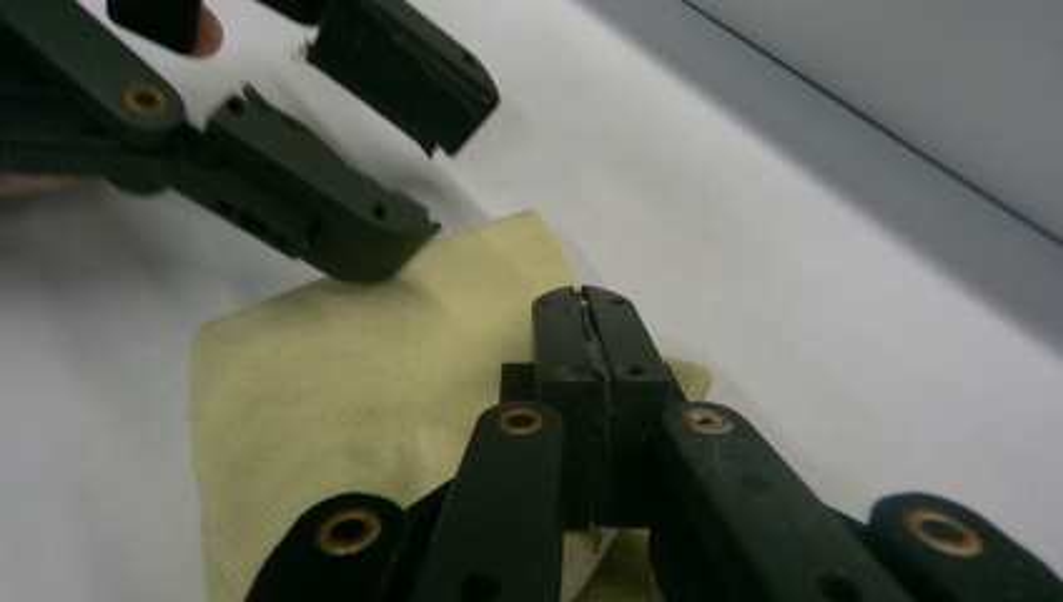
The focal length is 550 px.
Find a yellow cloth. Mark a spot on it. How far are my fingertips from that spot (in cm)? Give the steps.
Where the fingertips would meet: at (573, 332), depth ≈ 11.2 cm
Yellow cloth: at (344, 374), depth ≈ 10.4 cm
Ahead = object depth − fingertip depth = 10.4 − 11.2 = -0.8 cm
Right of the fingertips ≈ -4.4 cm
Down from the fingertips ≈ 0.8 cm
Distance = √(ahead² + right² + down²) = √((-0.8)² + (-4.4)² + 0.8²) = 4.5 cm
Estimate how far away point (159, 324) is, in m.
0.137
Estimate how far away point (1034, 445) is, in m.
0.110
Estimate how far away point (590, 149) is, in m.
0.160
